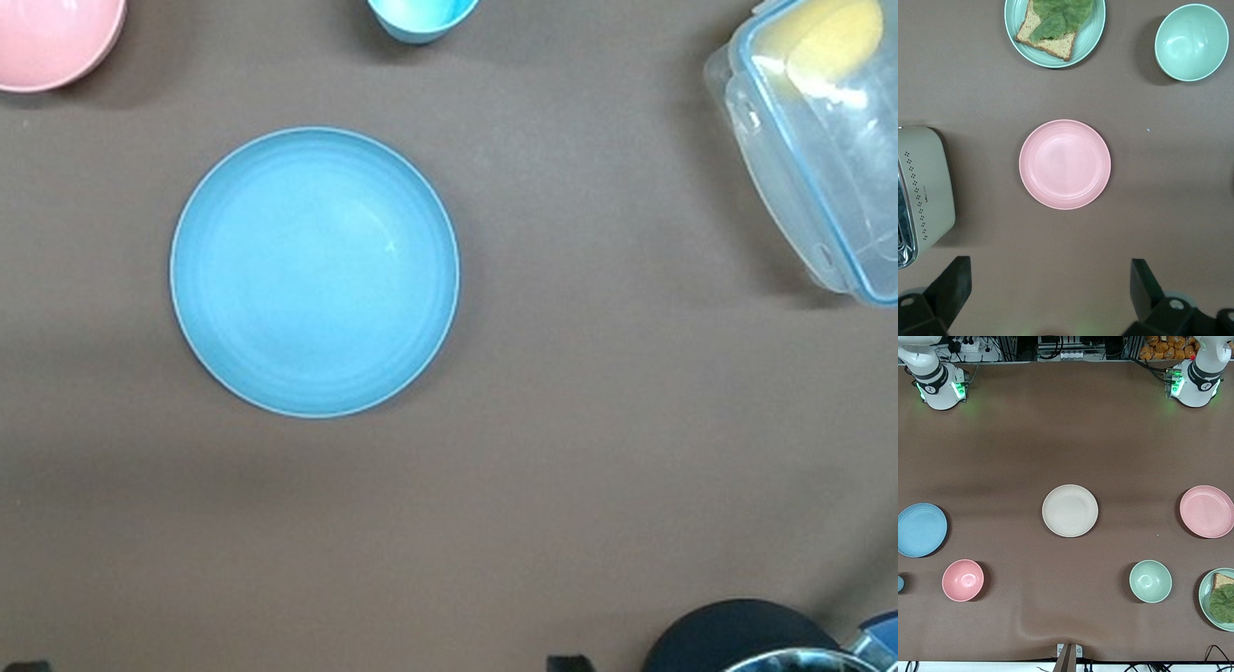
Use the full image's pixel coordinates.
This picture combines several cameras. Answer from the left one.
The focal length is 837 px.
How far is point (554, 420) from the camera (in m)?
0.610
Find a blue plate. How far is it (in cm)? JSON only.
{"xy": [315, 272], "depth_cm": 59.7}
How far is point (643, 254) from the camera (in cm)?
59.0
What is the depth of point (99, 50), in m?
0.530
